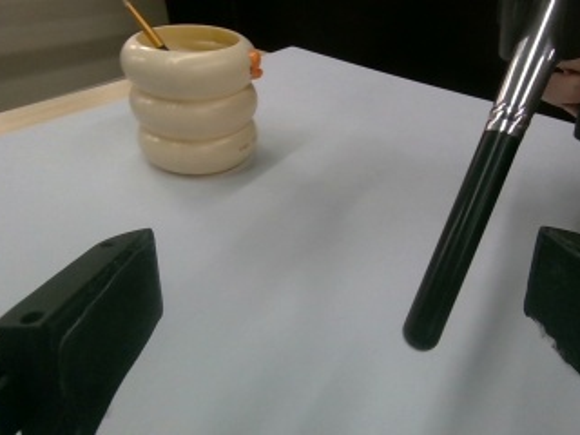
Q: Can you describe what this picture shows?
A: A gripper's dark jaws are open over a white tabletop, with a black-and-silver brush-like tool on the right and a cream ringed cup holding a thin yellowish stick at the back left.
Q: Estimate the camera's range to the spot at pixel <212, 350>.
A: 205 millimetres.
Q: How far away from the viewer does the handle at <472, 209> sit?
A: 126 millimetres.
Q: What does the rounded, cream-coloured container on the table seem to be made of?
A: glazed ceramic
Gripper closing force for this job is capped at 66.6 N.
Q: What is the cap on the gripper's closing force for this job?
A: The closing force is capped at 66.6 N.
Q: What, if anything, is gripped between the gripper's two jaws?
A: nothing
